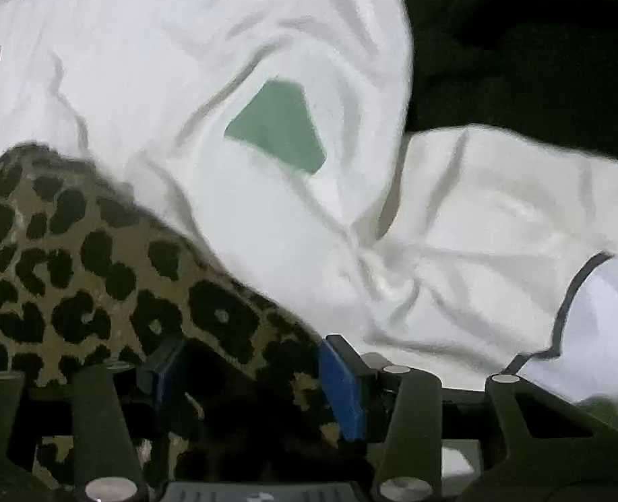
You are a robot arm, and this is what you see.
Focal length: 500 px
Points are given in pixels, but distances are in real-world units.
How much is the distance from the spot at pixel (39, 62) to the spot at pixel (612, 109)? ~35.5 cm
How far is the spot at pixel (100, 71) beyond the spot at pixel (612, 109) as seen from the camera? ~11.7 cm
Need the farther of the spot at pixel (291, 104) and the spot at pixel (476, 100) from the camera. the spot at pixel (291, 104)
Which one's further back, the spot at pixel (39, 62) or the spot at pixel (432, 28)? the spot at pixel (39, 62)
